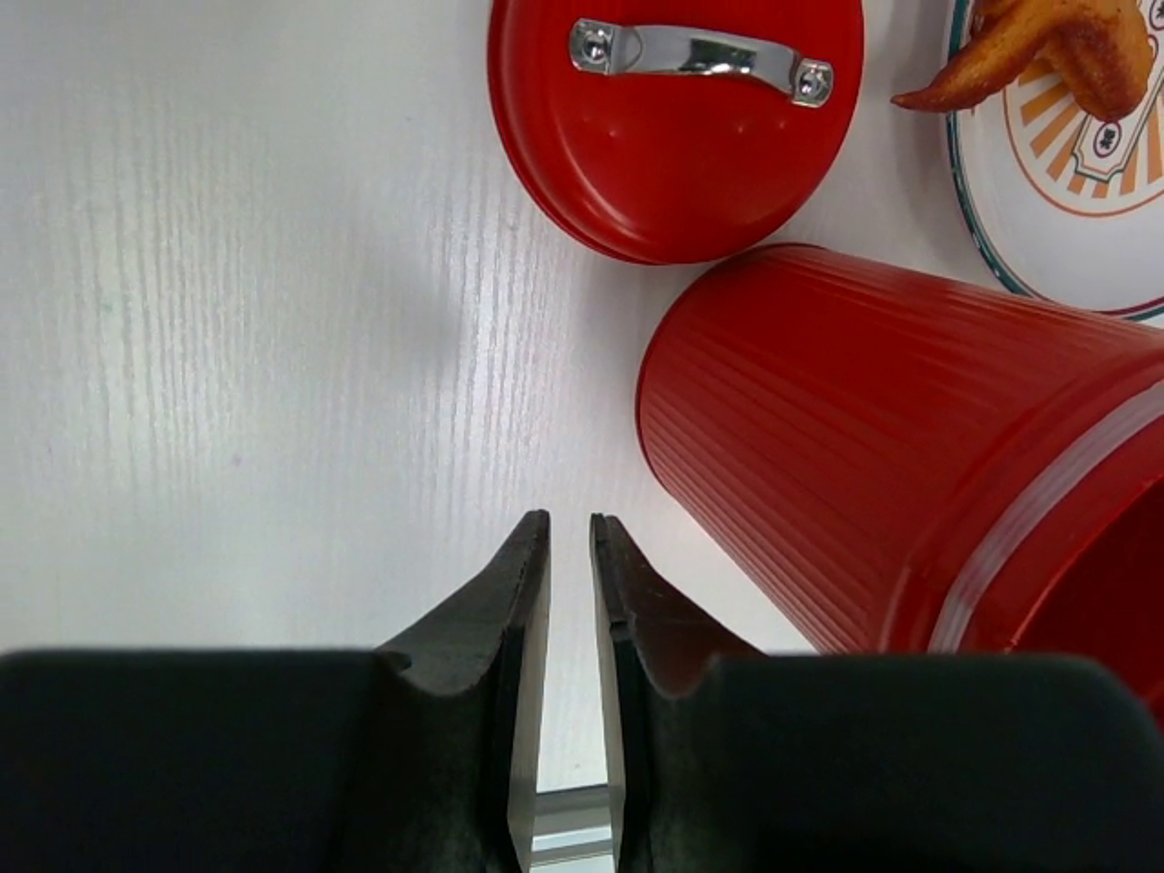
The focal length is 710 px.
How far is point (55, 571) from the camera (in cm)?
20.7
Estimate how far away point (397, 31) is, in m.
0.183
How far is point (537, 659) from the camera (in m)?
0.108
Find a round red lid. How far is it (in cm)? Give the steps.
Location: (673, 164)
Opposite edges: (499, 132), (846, 132)
Size in the image = 846 - 499 = 347 px
Physical size ~ 10.2 cm
Depth = focal length * physical size / size in the image = 710 * 10.2 / 347 = 20.9 cm
